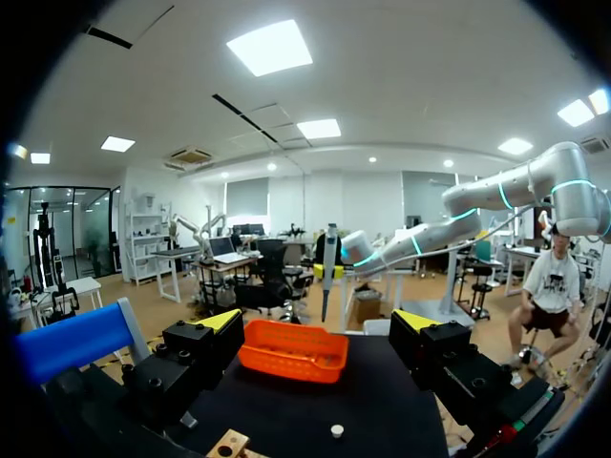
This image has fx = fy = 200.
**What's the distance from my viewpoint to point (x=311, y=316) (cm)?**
237.8

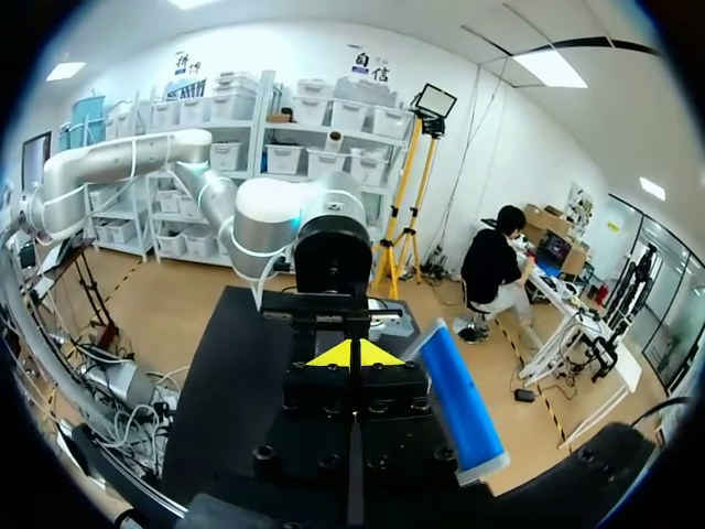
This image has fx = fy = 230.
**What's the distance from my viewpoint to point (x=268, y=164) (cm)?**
162.7

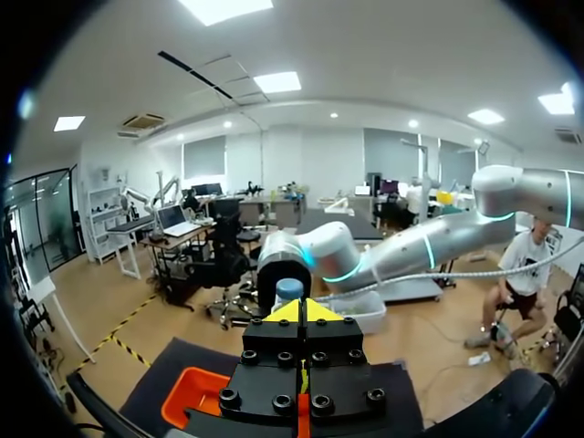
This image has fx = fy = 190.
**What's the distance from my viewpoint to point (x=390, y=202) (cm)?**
397.5

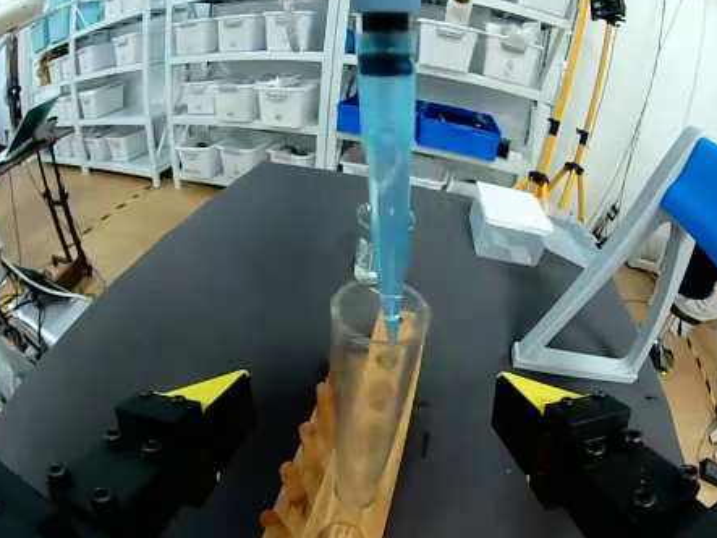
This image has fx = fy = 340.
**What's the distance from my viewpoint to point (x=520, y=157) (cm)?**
166.4

